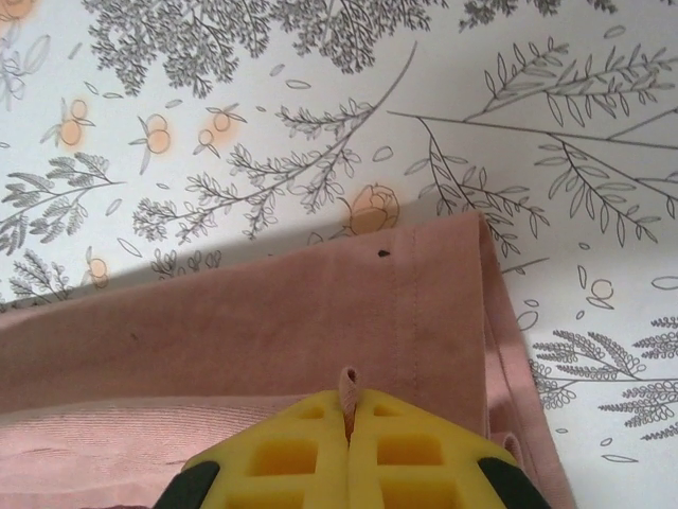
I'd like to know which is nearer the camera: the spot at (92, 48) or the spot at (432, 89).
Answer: spot at (432, 89)
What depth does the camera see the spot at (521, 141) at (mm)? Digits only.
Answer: 123
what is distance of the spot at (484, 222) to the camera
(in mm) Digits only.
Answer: 128
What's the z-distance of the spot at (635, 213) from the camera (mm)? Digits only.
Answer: 116
